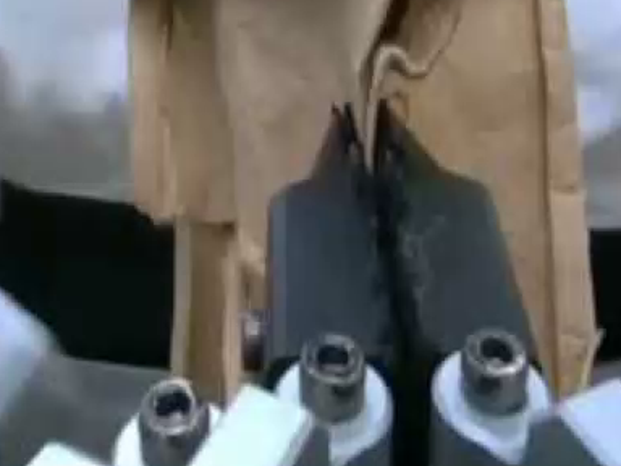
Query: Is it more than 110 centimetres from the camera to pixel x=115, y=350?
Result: No
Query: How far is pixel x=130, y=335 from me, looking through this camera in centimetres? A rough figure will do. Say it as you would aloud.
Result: Sixty-nine centimetres
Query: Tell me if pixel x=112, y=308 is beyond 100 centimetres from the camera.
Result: No
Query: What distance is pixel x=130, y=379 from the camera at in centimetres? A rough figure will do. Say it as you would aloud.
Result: Seventy centimetres
